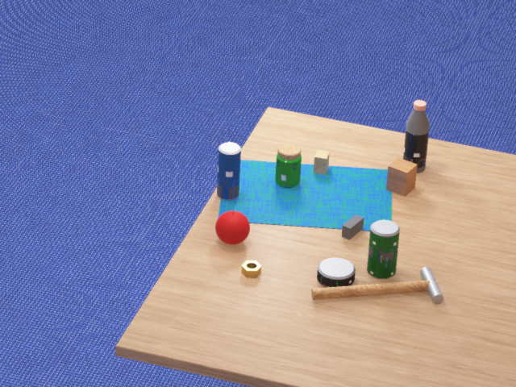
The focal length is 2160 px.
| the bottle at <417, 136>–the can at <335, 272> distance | 0.54 m |
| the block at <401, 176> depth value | 5.15 m |
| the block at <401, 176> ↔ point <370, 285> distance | 0.43 m |
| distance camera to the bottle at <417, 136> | 5.21 m |
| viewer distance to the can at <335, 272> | 4.82 m |
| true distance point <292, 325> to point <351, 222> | 0.40 m |
